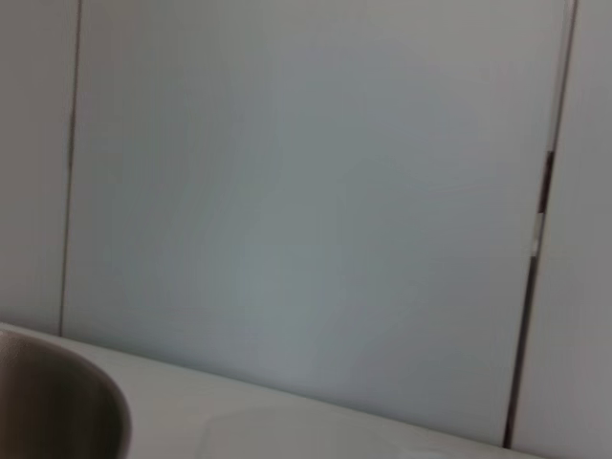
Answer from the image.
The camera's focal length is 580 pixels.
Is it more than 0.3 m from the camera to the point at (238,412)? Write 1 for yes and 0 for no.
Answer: 1
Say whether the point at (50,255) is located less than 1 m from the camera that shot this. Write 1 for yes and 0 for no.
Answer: 1
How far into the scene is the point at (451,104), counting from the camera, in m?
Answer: 0.413 m
